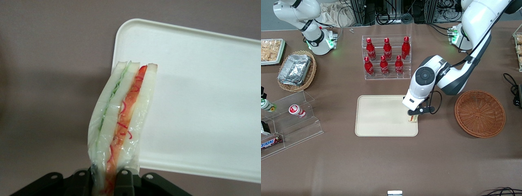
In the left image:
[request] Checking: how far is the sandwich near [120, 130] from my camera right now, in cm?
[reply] About 13.6 centimetres.
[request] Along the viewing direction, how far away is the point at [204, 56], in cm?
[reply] Roughly 27.7 centimetres.
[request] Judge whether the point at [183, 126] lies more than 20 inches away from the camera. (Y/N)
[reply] N.
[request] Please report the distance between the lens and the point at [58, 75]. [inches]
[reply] About 11.2 inches.
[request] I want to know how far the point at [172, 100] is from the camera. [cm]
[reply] About 29.5 centimetres.
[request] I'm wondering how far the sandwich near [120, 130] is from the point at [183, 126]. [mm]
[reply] Just about 206 millimetres.
